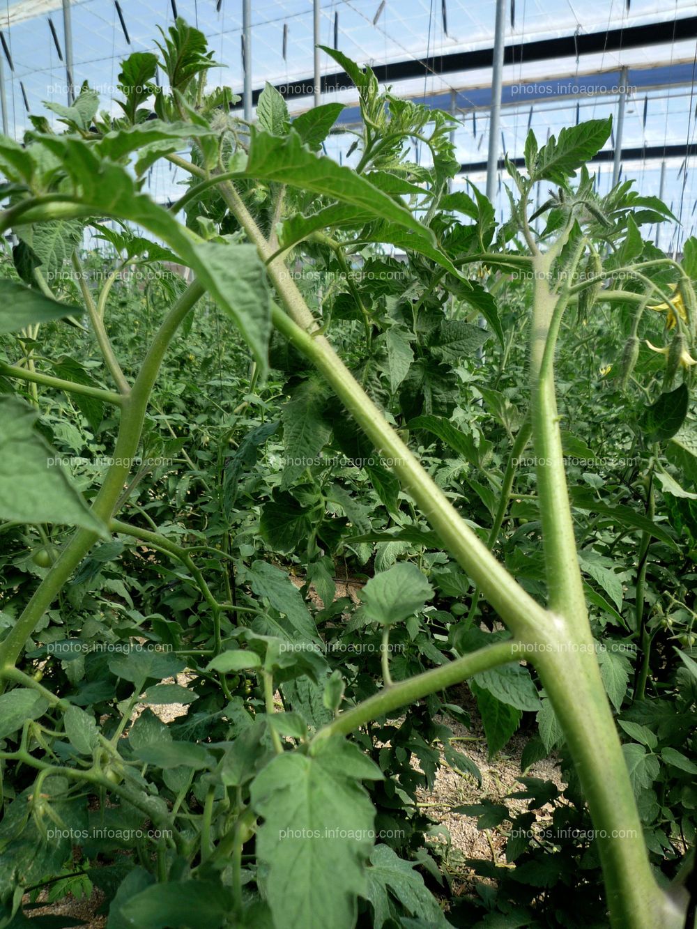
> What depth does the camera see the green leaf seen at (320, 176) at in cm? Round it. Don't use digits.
Forty centimetres.
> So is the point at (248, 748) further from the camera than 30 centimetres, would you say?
Yes.
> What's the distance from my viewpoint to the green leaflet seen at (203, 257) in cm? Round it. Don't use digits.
Thirty-five centimetres.
